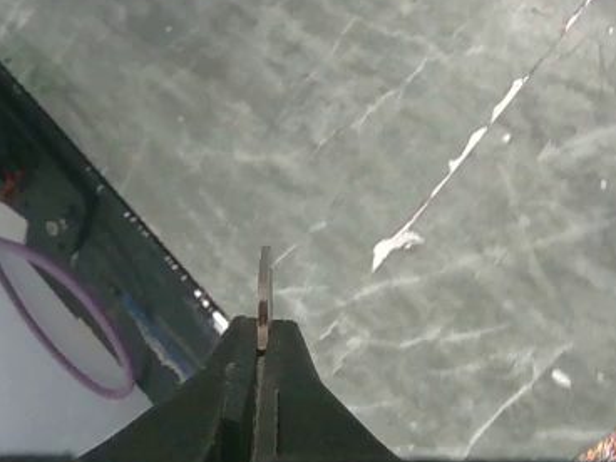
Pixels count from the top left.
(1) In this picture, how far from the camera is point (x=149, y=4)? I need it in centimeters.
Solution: I'd say 35.0 centimeters.
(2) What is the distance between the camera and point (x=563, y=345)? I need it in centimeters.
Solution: About 27.7 centimeters.
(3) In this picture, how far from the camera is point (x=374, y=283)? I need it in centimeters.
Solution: 32.6 centimeters.
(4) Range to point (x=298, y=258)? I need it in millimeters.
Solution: About 351 millimeters.
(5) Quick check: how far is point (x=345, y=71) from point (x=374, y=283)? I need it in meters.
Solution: 0.095 meters
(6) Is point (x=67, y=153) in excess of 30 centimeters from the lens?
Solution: yes
